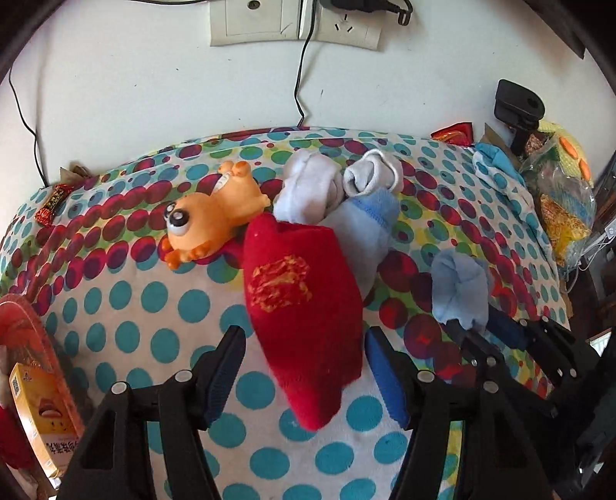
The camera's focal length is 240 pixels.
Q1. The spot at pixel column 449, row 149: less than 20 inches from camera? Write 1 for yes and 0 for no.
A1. 1

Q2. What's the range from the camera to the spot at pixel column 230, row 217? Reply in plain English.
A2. Its depth is about 5.7 inches.

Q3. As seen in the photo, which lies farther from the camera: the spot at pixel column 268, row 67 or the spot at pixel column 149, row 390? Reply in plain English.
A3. Farther: the spot at pixel column 268, row 67

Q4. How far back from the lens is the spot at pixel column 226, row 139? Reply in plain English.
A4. 9.0 inches or so.

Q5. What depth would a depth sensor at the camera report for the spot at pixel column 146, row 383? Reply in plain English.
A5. Somewhere near 4.6 inches.

